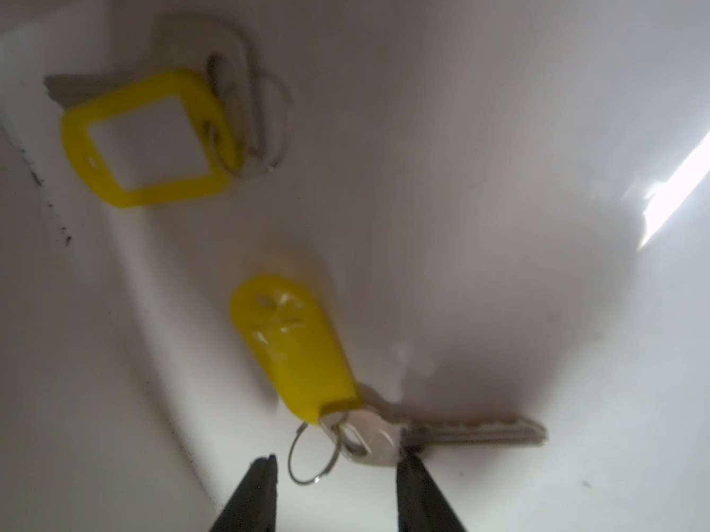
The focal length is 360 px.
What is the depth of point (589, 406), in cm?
7.0
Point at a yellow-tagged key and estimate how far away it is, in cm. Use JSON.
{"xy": [281, 322], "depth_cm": 8.4}
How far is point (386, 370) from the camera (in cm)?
8.4
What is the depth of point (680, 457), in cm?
6.9
